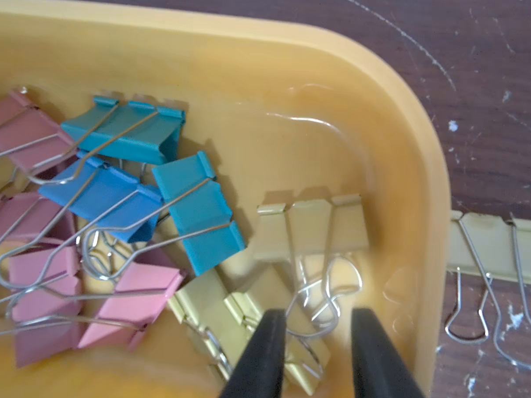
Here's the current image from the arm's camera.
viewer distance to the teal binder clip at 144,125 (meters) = 0.15
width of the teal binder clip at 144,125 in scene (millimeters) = 29
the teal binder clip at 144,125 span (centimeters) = 6
